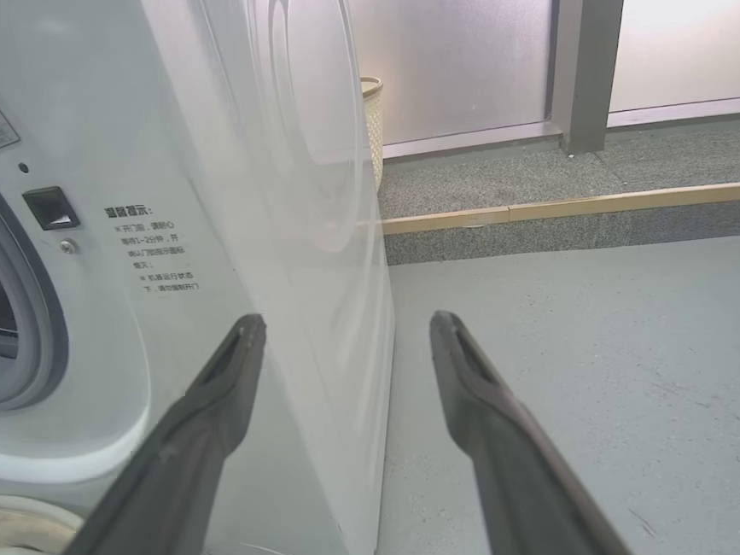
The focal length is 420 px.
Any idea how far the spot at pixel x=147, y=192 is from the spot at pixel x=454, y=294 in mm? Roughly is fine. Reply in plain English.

Taking depth into account, the spot at pixel x=147, y=192 and the spot at pixel x=454, y=294 are 755 mm apart.

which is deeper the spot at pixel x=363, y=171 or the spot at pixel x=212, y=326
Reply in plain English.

Between the spot at pixel x=212, y=326 and the spot at pixel x=363, y=171, the one that lies farther from the camera is the spot at pixel x=363, y=171.

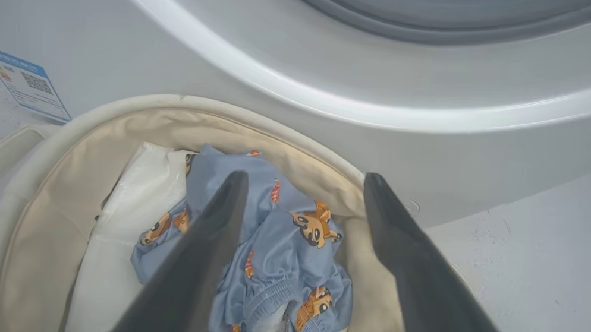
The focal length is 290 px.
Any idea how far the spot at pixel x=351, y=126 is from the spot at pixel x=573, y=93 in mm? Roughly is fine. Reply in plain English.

Taking depth into account, the spot at pixel x=351, y=126 and the spot at pixel x=573, y=93 are 181 mm apart.

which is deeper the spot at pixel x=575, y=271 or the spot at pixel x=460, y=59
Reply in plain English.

Between the spot at pixel x=460, y=59 and the spot at pixel x=575, y=271, the one that lies farther from the camera is the spot at pixel x=575, y=271.

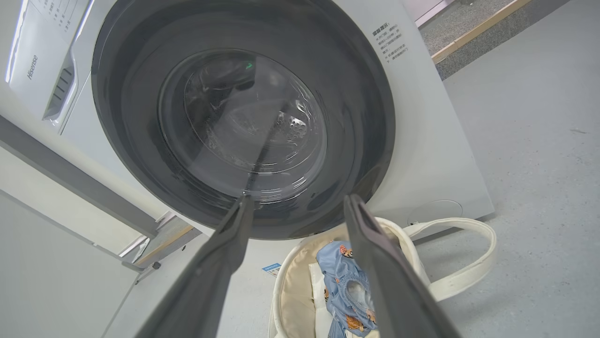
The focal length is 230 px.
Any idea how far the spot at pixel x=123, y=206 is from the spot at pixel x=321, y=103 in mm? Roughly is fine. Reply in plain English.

Taking depth into account, the spot at pixel x=123, y=206 and the spot at pixel x=321, y=103 are 2170 mm apart.

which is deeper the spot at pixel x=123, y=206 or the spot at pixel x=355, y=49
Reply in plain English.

Between the spot at pixel x=355, y=49 and the spot at pixel x=123, y=206, the one that lies farther from the camera is the spot at pixel x=123, y=206.

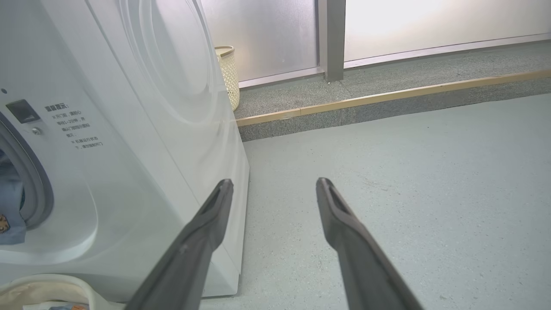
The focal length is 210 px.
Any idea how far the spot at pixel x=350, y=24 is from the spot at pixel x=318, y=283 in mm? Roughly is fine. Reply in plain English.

Taking depth into account, the spot at pixel x=350, y=24 and the spot at pixel x=318, y=283 are 1125 mm apart.

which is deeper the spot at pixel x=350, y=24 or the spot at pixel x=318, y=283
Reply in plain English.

Between the spot at pixel x=318, y=283 and the spot at pixel x=350, y=24, the one that lies farther from the camera is the spot at pixel x=350, y=24.

